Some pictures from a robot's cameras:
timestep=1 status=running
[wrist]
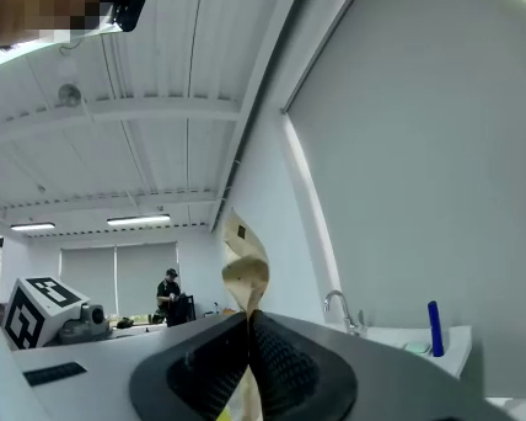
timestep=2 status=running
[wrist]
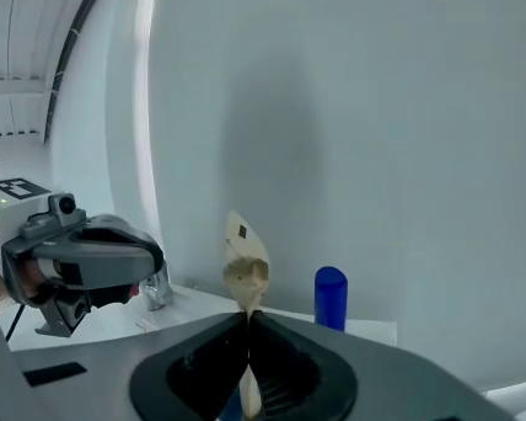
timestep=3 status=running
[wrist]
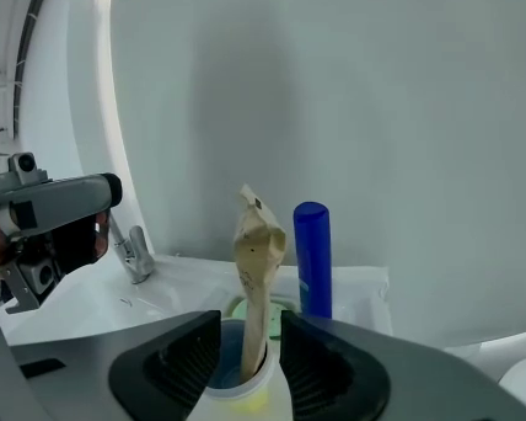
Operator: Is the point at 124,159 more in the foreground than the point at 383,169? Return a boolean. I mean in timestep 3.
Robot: false
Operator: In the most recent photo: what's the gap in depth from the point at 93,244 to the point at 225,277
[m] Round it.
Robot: Looks like 0.2 m.
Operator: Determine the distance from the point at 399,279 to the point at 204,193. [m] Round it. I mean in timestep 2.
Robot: approx 0.5 m
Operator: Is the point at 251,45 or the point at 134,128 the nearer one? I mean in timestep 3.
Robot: Should be the point at 251,45.
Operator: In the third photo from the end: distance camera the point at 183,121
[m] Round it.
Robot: Roughly 1.7 m.
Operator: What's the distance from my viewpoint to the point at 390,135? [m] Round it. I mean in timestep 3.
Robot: It's 0.3 m away.
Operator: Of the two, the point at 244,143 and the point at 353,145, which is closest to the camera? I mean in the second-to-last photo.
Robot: The point at 353,145, by the look of it.
